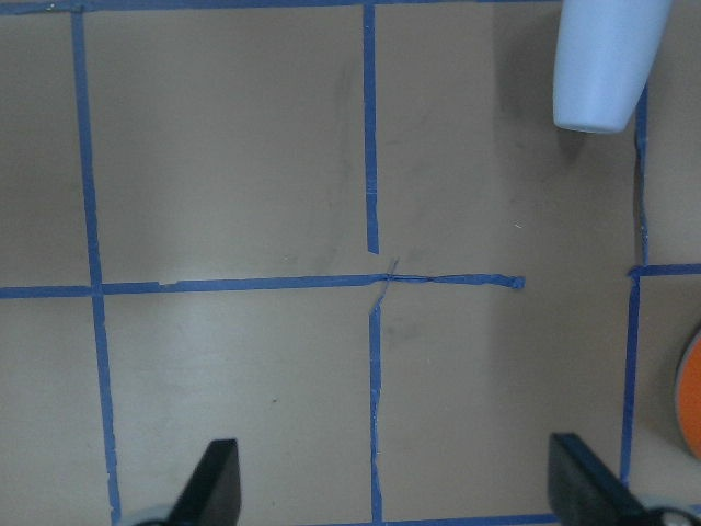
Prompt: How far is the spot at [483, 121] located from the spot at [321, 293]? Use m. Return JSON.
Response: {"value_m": 0.207}

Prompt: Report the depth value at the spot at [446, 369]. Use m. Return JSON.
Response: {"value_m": 0.467}

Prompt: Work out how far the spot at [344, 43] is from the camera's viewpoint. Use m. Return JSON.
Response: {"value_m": 0.426}

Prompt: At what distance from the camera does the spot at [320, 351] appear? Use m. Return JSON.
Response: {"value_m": 0.461}

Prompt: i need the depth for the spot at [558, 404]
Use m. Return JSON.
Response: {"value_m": 0.475}

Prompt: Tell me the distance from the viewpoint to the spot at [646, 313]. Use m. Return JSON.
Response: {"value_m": 0.465}

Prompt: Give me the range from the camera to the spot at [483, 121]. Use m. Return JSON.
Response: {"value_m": 0.439}

